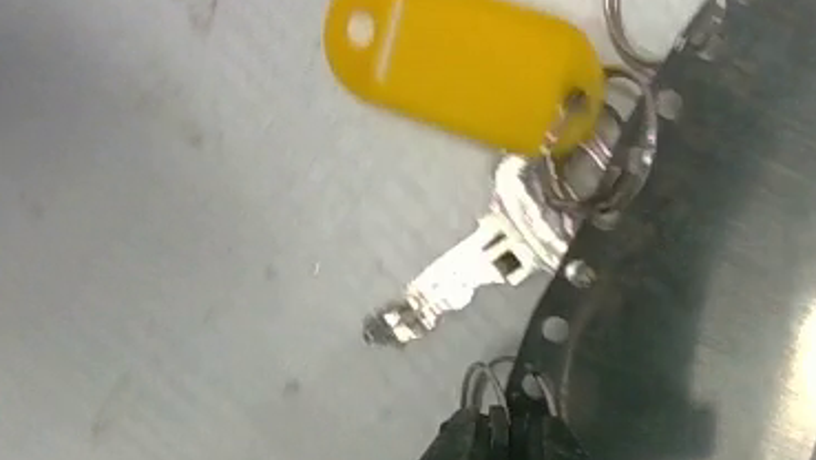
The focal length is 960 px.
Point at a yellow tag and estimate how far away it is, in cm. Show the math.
Pixel: (445, 51)
Edges: (329, 16), (599, 106)
Apparent size = √((599 - 329)² + (106 - 16)²) = 285 px
Real size ≈ 4.7 cm
Depth = focal length × real size / apparent size = 960 × 4.7 / 285 = 15.8 cm
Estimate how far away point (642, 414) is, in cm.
16.1
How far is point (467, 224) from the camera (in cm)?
16.3
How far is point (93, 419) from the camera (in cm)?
17.9
